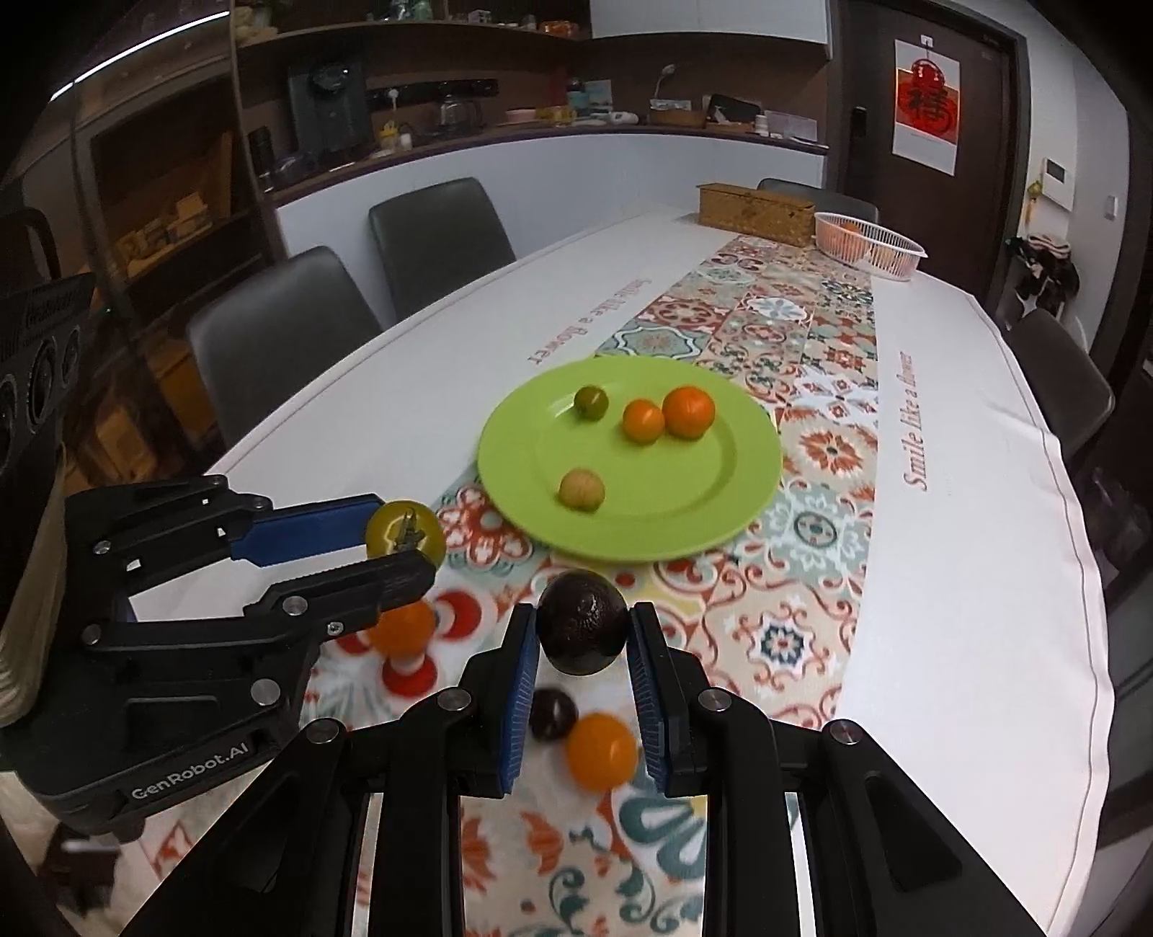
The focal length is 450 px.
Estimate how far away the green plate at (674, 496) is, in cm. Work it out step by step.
True span ≈ 21.6 cm
Edge pixels: (478, 459), (781, 459)
Span in the image = 781 - 478 = 303 px
Depth = focal length · true span / span in the image = 450 · 21.6 / 303 = 32.1 cm
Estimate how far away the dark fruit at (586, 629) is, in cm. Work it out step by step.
True span ≈ 2.8 cm
Edge pixels: (555, 578), (608, 665)
Span in the image = √((608 - 555)² + (665 - 578)²) = 102 px
Depth = focal length · true span / span in the image = 450 · 2.8 / 102 = 12.4 cm
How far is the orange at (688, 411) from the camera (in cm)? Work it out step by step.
True span ≈ 4.0 cm
Edge pixels: (688, 385), (688, 439)
Span in the image = 439 - 385 = 54 px
Depth = focal length · true span / span in the image = 450 · 4.0 / 54 = 33.3 cm
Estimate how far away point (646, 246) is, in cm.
72.1
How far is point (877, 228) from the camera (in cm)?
72.9
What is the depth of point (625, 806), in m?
0.17
